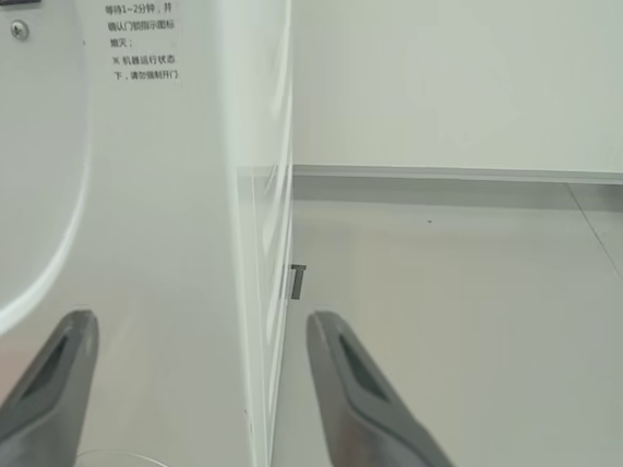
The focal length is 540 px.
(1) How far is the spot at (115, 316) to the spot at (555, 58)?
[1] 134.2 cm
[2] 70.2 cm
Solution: [2]
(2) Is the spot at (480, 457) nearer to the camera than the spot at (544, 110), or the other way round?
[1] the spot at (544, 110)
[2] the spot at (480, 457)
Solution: [2]
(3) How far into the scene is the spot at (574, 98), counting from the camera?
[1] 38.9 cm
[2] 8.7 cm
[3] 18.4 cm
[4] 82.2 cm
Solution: [4]
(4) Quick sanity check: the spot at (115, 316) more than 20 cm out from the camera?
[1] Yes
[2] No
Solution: [1]
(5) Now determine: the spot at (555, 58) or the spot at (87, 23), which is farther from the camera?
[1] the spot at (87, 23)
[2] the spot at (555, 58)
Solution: [2]
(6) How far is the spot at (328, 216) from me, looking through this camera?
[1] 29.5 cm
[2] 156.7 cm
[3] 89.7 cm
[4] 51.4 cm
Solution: [3]
